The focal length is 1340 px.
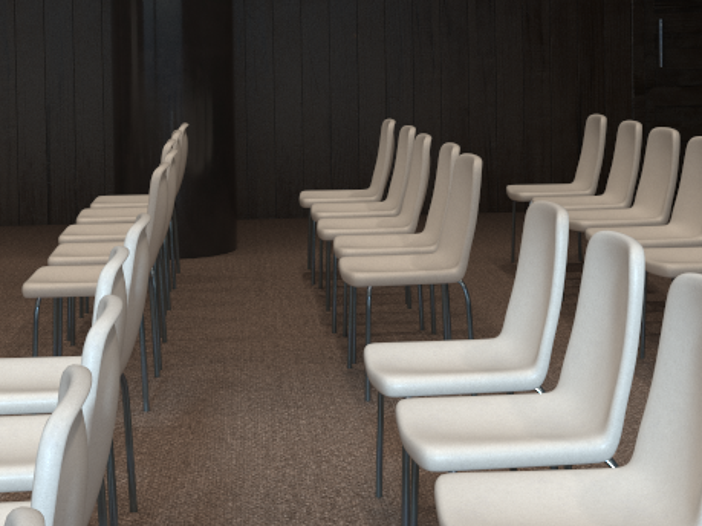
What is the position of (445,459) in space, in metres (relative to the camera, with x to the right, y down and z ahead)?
(0.21, 0.42, 3.01)

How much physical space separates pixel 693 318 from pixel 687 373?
0.11 m

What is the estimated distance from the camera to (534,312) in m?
3.92

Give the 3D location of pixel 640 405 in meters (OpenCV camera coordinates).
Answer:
(1.06, 0.52, 5.08)

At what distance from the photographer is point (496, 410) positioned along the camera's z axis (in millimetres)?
3358

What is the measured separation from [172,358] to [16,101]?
466cm

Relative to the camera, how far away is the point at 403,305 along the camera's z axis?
6.97 metres

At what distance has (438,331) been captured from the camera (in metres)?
6.36

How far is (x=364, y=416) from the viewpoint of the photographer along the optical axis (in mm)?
4990

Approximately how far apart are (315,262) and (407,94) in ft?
7.82

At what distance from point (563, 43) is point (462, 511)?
801cm

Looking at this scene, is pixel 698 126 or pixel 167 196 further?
pixel 698 126

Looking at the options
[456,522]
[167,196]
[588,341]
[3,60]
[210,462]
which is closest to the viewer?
[456,522]

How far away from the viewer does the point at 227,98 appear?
8.53 meters

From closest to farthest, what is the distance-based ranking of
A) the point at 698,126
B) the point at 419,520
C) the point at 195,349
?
the point at 419,520 → the point at 195,349 → the point at 698,126

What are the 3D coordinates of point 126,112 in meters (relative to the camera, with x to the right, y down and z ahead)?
(-1.42, -0.95, 8.41)

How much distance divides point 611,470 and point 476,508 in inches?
13.4

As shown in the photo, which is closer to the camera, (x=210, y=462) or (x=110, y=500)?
(x=110, y=500)

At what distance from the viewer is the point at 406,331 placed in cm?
637

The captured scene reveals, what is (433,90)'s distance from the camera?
10.2 metres

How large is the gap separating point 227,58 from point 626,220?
3.11 metres

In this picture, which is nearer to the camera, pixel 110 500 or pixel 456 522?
pixel 456 522

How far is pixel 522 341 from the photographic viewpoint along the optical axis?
3.93 meters
